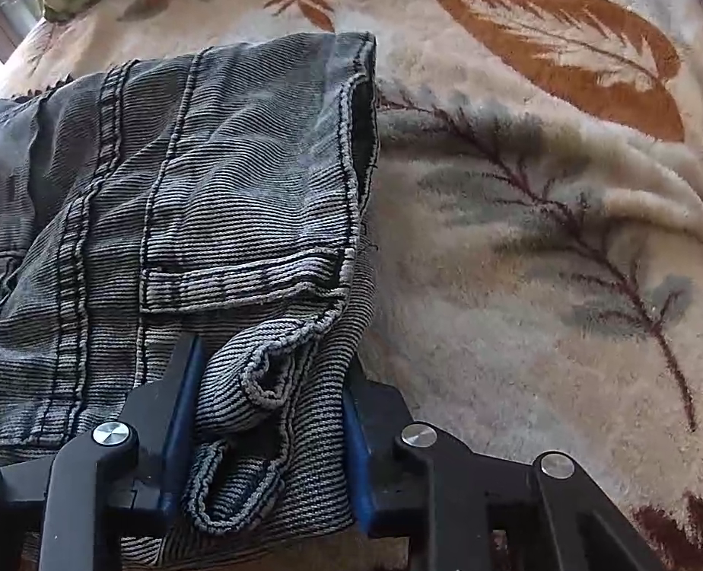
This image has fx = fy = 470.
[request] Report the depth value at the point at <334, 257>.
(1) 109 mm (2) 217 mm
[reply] 1
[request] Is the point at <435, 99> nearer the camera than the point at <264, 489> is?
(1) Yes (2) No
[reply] 2
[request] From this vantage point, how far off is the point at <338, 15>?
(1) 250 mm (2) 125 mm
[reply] 1
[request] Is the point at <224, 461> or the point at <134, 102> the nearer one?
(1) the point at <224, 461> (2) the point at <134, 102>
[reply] 1
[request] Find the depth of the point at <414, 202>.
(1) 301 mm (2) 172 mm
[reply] 2
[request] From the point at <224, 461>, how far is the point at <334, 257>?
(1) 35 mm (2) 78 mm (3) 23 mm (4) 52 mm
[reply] 4
